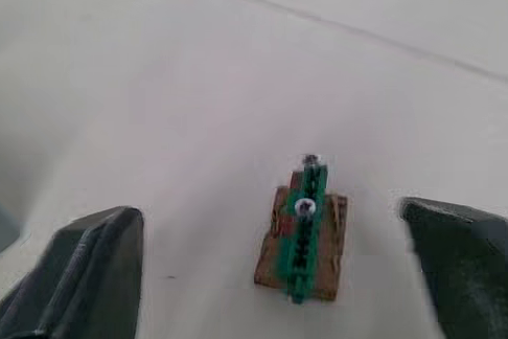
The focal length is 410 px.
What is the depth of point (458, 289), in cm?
7.7
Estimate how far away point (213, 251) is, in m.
0.137
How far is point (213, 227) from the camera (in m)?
0.142
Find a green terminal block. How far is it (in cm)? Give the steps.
Position in the image: (305, 204)
Edge pixels: (291, 301), (309, 155)
Size in the image = √((309 − 291)² + (301 − 155)²) = 147 px
True size ≈ 4.8 cm
Distance from the camera = focal length × true size ÷ size in the image = 410 × 4.8 ÷ 147 = 13.4 cm
